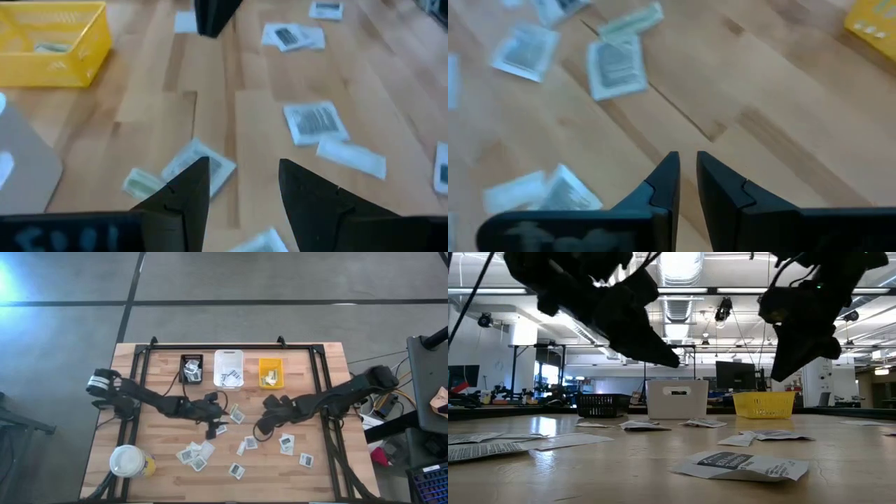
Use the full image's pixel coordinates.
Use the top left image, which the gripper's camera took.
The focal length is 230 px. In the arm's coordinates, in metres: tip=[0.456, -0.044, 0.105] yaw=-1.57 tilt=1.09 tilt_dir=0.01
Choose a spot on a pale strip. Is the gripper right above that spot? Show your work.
Pale strip: at (142, 183)
Spot straight below the gripper: (241, 229)
Offset right in the picture ≈ -0.085 m
Offset up in the picture ≈ 0.038 m
Picture right, in the arm's axes = (cos(yaw), sin(yaw)) = (cos(-1.57), sin(-1.57)) = (0.001, -1.000)
Picture up, in the arm's axes = (-sin(yaw), cos(yaw)) = (1.000, 0.001)
Move = offset right × picture right + offset up × picture up = -0.085 × (0.001, -1.000) + 0.038 × (1.000, 0.001) = (0.038, 0.085) m
New position = tip + move = (0.456, -0.044) + (0.038, 0.085) = (0.494, 0.041) m
Length of the move = √(0.038² + 0.085²) = 0.093 m
Lined up (within 0.02 m)? 0.093 ≥ 0.02, so no
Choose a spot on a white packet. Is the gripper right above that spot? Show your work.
White packet: at (190, 155)
Spot straight below the gripper: (241, 229)
Offset right in the picture ≈ -0.045 m
Offset up in the picture ≈ 0.065 m
Picture right, in the arm's axes = (cos(yaw), sin(yaw)) = (cos(-1.57), sin(-1.57)) = (0.001, -1.000)
Picture up, in the arm's axes = (-sin(yaw), cos(yaw)) = (1.000, 0.001)
Move = offset right × picture right + offset up × picture up = -0.045 × (0.001, -1.000) + 0.065 × (1.000, 0.001) = (0.065, 0.045) m
New position = tip + move = (0.456, -0.044) + (0.065, 0.045) = (0.521, 0.001) m
Length of the move = √(0.065² + 0.045²) = 0.079 m
Lined up (within 0.02 m)? 0.079 ≥ 0.02, so no
